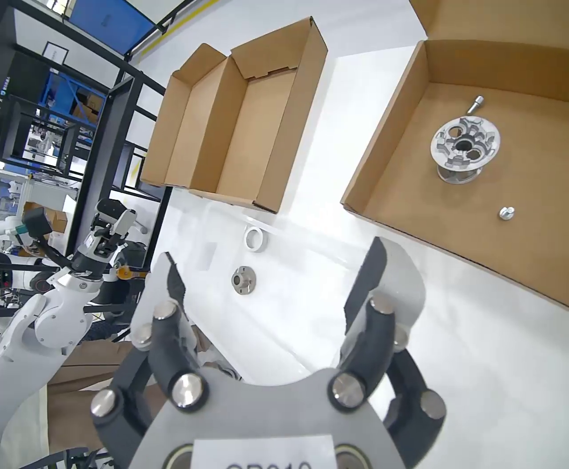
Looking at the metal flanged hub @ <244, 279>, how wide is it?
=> Just about 4.8 centimeters.
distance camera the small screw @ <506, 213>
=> Looks like 20.8 centimeters.
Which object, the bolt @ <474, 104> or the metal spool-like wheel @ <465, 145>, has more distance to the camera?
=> The bolt lies farther out.
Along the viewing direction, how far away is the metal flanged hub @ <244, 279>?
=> Its depth is about 40.2 centimeters.
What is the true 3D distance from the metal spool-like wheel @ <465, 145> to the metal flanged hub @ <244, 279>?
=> Approximately 36.5 centimeters.
